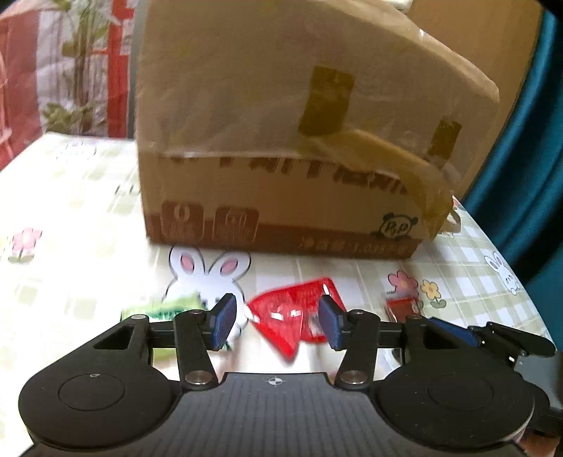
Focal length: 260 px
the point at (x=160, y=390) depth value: 5 cm.
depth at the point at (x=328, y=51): 13 cm.
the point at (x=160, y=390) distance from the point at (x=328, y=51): 18 cm.
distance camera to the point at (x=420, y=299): 26 cm.
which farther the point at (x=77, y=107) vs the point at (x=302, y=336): The point at (x=77, y=107).
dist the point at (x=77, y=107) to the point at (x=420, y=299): 106 cm.
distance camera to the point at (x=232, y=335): 19 cm.
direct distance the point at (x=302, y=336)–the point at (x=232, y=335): 5 cm.
